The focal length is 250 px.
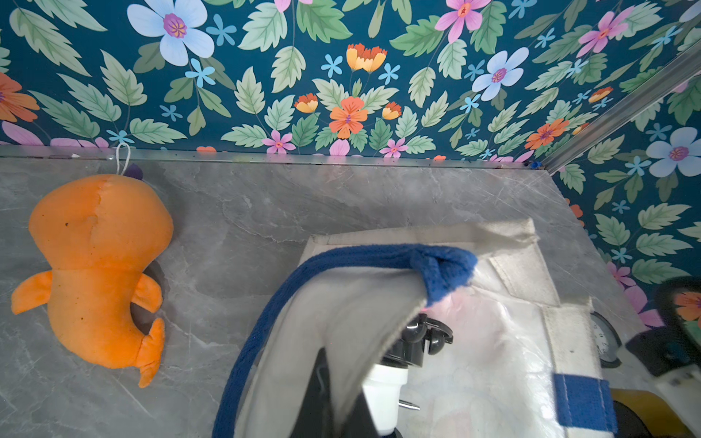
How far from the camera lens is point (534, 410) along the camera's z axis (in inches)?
8.74

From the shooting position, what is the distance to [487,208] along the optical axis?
1.729 feet

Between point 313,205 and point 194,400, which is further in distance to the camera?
point 313,205

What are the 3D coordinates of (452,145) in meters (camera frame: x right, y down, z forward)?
(0.260, -0.160, 0.557)

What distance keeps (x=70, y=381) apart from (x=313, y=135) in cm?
44.6

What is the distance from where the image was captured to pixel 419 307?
0.251ft

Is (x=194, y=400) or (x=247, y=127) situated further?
(x=247, y=127)

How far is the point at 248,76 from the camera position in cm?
36.2

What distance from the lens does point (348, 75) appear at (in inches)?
15.11

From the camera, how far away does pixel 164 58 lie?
32.4 cm

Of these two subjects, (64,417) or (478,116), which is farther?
(478,116)

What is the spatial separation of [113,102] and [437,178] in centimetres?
57.9

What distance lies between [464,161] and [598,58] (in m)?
0.261

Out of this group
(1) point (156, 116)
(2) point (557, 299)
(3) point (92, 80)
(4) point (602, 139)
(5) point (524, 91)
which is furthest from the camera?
(4) point (602, 139)

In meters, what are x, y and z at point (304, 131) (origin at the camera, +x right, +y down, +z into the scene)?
(-0.064, -0.155, 0.457)

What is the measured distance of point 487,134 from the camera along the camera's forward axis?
21.53 inches

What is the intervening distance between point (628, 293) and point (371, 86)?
714 millimetres

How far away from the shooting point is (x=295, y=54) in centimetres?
34.7

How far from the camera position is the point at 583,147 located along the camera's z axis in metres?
0.603

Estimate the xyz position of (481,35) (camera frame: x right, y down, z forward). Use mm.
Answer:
(215, -261, 367)

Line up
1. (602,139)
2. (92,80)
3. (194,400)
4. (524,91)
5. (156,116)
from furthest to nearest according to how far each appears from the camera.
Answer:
1. (602,139)
2. (524,91)
3. (156,116)
4. (92,80)
5. (194,400)

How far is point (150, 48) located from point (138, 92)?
7.1cm

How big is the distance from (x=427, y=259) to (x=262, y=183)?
388 mm
